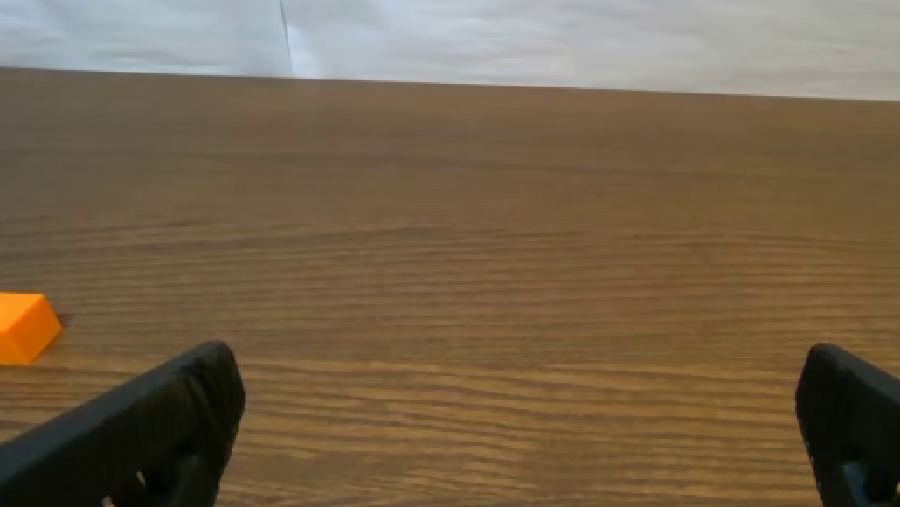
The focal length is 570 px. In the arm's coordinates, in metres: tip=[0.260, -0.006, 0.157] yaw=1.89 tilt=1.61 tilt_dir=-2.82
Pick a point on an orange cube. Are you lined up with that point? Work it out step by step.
Orange cube: at (11, 326)
Going straight down, the gripper lands: below the image
Error right in the image ≈ -0.259 m
Error up in the image ≈ 0.121 m
Image right, in the arm's axes = (cos(yaw), sin(yaw)) = (cos(1.89), sin(1.89)) = (-0.314, 0.949)
Image up, in the arm's axes = (-sin(yaw), cos(yaw)) = (-0.949, -0.314)
Move = error right × image right + error up × image up = -0.259 × (-0.314, 0.949) + 0.121 × (-0.949, -0.314) = (-0.034, -0.284) m
New position = tip + move = (0.260, -0.006) + (-0.034, -0.284) = (0.226, -0.290) m
Distance to move = √((-0.034)² + (-0.284)²) = 0.286 m
Lined up (within 0.02 m)? 0.286 ≥ 0.02, so no
